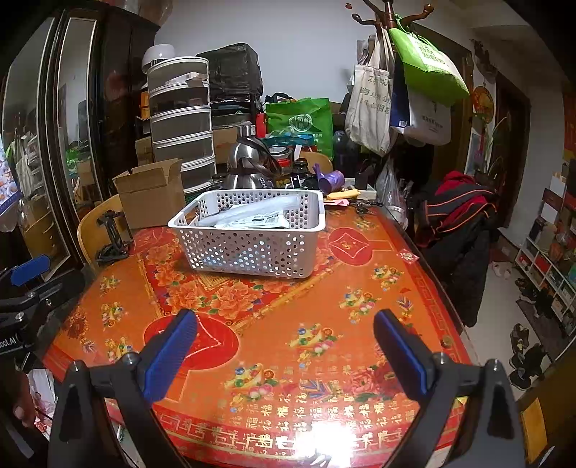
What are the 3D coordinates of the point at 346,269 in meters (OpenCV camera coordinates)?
(0.132, 0.049, 0.465)

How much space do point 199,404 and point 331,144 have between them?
1287 mm

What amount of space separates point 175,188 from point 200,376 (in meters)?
0.576

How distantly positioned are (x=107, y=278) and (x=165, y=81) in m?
0.654

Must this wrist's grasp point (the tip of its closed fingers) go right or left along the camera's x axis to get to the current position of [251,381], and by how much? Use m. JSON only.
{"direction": "left", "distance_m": 0.048}

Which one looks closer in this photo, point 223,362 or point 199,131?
point 223,362

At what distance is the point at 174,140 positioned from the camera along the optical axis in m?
0.625

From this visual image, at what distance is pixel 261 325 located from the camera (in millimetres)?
348

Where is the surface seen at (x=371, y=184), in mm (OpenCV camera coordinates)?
(418, -300, 982)

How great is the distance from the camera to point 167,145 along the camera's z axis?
63.1 centimetres

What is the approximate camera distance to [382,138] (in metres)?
0.773

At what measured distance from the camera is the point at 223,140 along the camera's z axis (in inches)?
41.09

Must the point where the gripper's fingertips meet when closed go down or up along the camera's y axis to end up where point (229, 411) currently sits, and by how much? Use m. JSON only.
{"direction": "down", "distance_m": 0.179}

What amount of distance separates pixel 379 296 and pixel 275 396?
0.264 m

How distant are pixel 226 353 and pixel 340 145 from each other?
1230 mm

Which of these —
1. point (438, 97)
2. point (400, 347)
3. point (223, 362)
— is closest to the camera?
point (400, 347)

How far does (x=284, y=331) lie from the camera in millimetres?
339

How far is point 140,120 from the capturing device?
0.971 m

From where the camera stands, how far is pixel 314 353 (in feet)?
0.990

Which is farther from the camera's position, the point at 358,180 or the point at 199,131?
the point at 358,180

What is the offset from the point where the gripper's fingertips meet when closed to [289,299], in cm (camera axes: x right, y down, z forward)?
(0.8, 6.0, 26.9)

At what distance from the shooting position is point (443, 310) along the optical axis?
0.343 m

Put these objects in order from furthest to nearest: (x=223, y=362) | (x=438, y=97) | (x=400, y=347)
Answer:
(x=438, y=97), (x=223, y=362), (x=400, y=347)

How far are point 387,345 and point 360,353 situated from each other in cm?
24.5

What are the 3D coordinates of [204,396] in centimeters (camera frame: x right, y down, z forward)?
(-11.1, 20.6, 23.9)

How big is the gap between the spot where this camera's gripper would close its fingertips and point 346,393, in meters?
0.214
